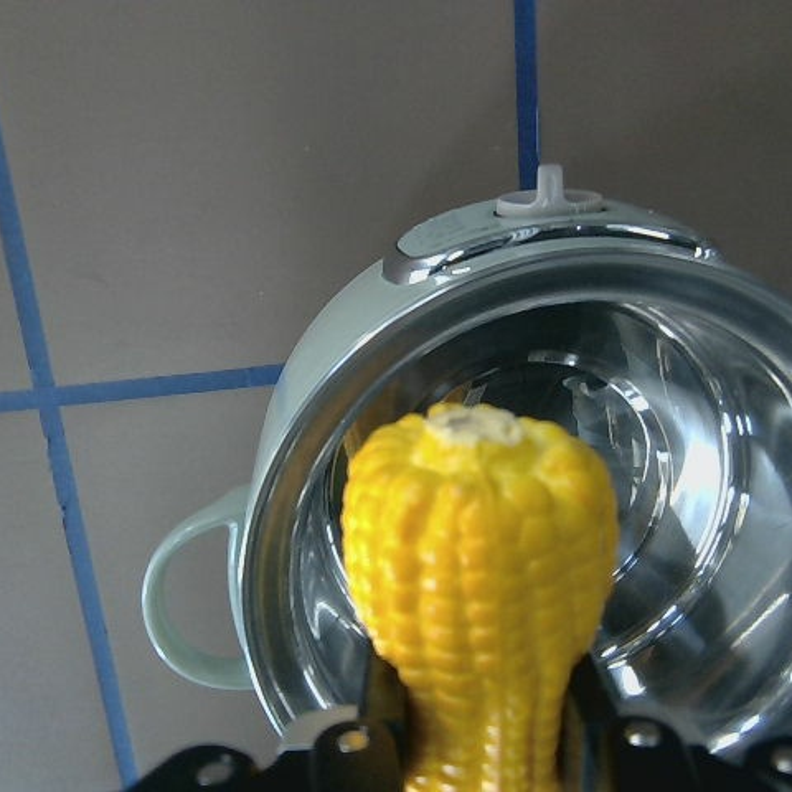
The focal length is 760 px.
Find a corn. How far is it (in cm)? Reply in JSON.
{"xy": [480, 520], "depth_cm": 12.7}
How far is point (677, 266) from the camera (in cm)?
24.1
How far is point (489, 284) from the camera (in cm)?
24.0
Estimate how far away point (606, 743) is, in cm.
11.1
